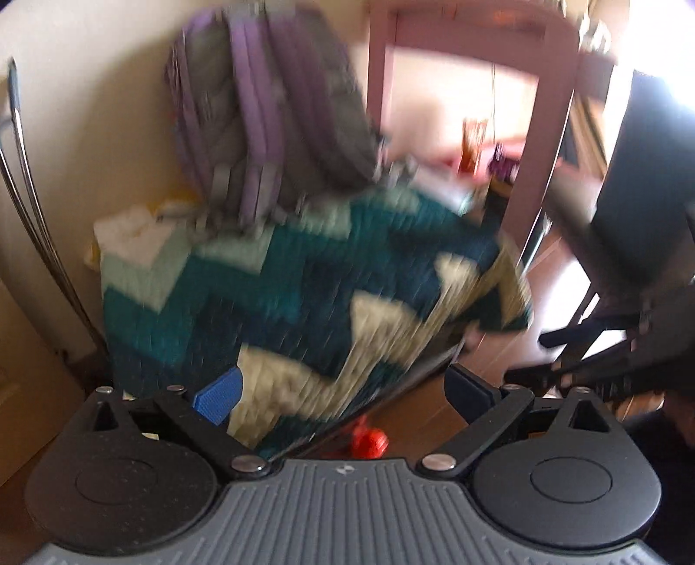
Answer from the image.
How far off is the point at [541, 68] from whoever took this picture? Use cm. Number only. 36.7
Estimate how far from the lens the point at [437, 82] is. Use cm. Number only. 82.4
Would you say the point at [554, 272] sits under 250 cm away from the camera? Yes
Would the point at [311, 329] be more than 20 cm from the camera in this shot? Yes
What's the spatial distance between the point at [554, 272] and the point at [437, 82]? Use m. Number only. 0.812
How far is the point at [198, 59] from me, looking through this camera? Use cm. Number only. 39.4
